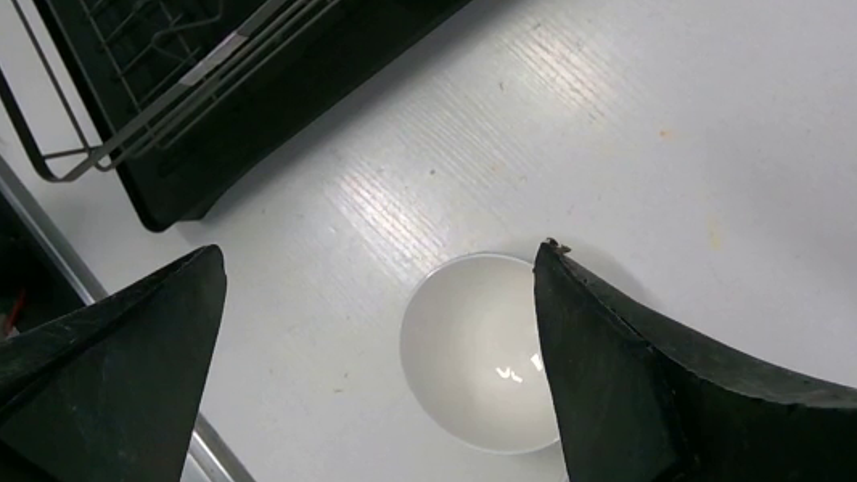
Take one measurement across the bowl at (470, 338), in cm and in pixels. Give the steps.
Actual size ≈ 11.4 cm
Edges: (457, 259), (488, 451)
Size in pixels = √((488 − 457)² + (451 − 259)²) = 194 px
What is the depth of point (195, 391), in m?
0.13
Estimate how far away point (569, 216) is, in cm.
41.3
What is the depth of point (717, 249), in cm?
38.1
